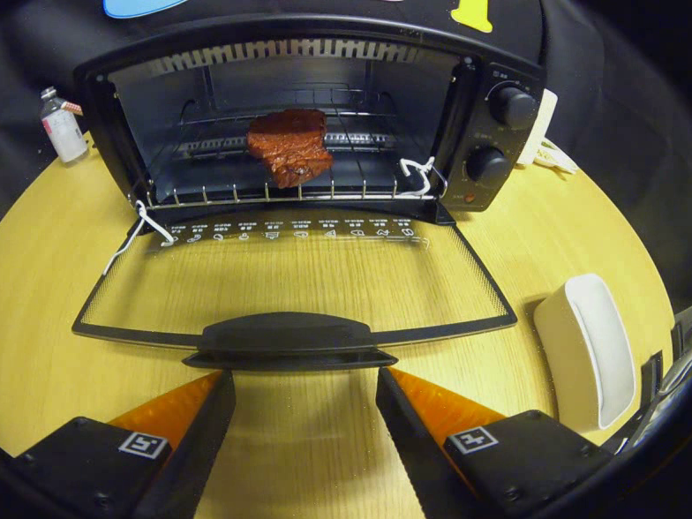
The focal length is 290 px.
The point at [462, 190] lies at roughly 242 mm from the camera.
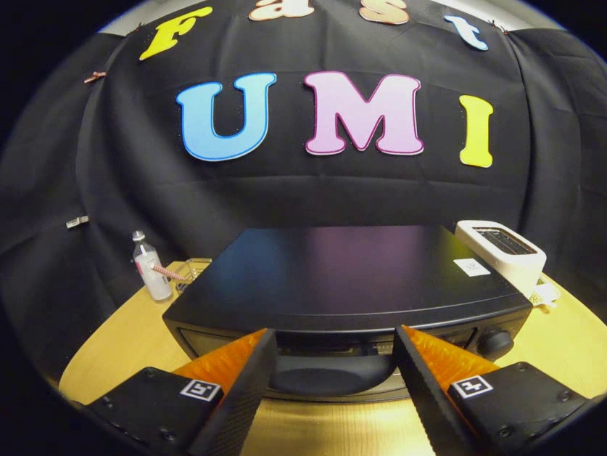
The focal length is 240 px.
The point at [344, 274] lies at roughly 216 mm from the camera.
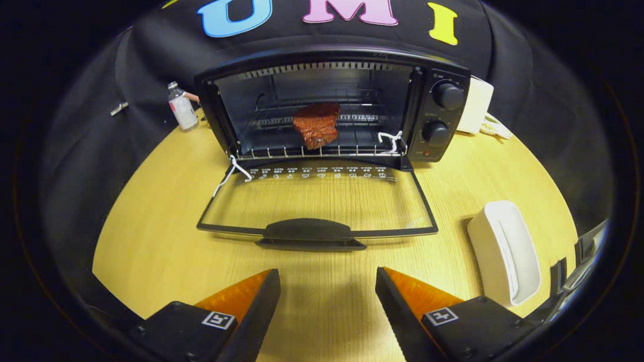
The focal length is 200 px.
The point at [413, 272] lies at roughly 178 mm from the camera.
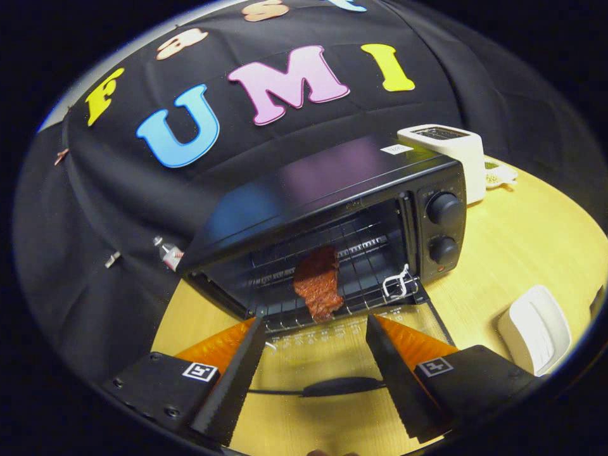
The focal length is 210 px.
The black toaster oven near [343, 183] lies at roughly 194 mm from the camera.
